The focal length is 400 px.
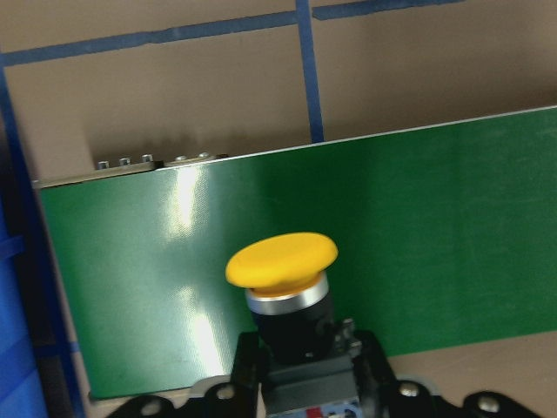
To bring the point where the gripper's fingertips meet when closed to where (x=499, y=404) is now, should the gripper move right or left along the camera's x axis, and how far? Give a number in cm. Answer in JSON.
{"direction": "right", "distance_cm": 4.3}

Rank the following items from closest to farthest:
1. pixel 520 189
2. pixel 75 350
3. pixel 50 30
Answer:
pixel 520 189 < pixel 50 30 < pixel 75 350

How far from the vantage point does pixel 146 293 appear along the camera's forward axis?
0.894 ft

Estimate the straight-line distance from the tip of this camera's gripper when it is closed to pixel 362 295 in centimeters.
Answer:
12.2

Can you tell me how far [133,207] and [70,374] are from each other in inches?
7.68

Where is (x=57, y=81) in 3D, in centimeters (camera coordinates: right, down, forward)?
(-17.4, -10.0, 31.2)

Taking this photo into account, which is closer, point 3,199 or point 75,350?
point 3,199

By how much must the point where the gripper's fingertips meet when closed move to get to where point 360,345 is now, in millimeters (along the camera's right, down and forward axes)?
(16, -10, -17)

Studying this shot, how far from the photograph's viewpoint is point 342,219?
0.267 meters

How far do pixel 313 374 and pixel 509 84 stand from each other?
29.7 cm

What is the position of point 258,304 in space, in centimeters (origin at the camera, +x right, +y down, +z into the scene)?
(-0.8, 3.4, 14.9)

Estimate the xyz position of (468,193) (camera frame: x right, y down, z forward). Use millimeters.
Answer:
(123, -11, 265)

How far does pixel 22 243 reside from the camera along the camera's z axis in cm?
32.6

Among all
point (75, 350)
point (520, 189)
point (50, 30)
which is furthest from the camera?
point (75, 350)

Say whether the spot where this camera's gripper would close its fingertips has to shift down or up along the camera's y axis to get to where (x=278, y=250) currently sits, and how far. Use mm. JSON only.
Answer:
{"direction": "up", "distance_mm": 42}

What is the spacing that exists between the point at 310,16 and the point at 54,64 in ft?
0.656

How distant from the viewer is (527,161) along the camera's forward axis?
0.262m

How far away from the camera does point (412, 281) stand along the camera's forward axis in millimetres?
274

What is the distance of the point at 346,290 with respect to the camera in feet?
0.899

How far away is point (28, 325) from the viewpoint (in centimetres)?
34.6

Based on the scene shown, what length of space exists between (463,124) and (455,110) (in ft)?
0.242

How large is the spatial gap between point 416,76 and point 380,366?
255mm

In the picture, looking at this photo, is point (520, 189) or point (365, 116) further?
point (365, 116)

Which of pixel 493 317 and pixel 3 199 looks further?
pixel 3 199

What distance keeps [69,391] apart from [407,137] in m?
0.354

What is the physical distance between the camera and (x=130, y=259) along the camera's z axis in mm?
268

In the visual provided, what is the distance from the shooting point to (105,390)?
282 mm
